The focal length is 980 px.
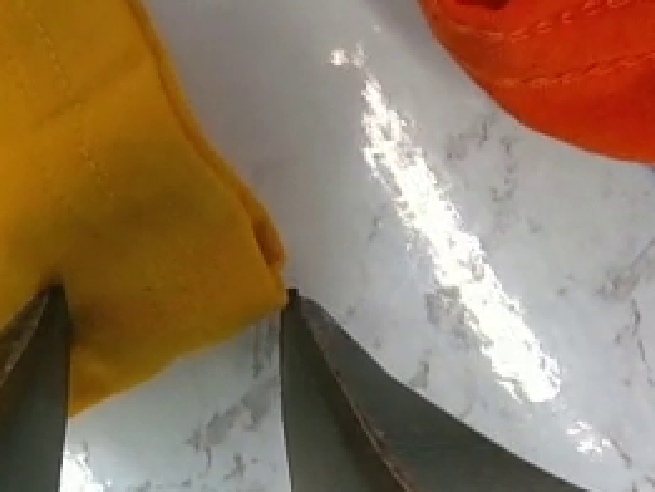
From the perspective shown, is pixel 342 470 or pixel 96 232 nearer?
pixel 342 470

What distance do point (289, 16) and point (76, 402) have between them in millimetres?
68

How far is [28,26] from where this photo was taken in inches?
5.37

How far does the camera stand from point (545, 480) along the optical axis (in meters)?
0.086

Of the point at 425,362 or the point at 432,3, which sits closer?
the point at 432,3

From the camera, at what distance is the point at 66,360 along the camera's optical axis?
137mm

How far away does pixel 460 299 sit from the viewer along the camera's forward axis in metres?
0.157

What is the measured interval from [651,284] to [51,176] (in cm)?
9.3

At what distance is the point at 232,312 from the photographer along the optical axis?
149 mm

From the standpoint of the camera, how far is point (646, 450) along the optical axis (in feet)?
0.546

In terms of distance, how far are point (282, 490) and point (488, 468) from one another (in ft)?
0.262

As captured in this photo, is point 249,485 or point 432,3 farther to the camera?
point 249,485

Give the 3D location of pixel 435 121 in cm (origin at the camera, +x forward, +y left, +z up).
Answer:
(15.0, -1.6, 1.9)

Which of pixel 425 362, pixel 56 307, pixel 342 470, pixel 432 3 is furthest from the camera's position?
pixel 425 362

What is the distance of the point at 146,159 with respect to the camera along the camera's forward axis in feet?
0.467

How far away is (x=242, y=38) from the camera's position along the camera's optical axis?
0.143 meters

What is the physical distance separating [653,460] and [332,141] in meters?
0.073

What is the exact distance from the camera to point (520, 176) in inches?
6.03

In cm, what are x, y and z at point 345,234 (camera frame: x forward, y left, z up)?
(15.2, -0.2, 0.2)

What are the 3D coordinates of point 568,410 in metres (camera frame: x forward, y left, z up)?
(0.163, -0.037, -0.026)

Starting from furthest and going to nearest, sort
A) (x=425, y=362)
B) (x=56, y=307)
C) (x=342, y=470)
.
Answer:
(x=425, y=362) → (x=56, y=307) → (x=342, y=470)
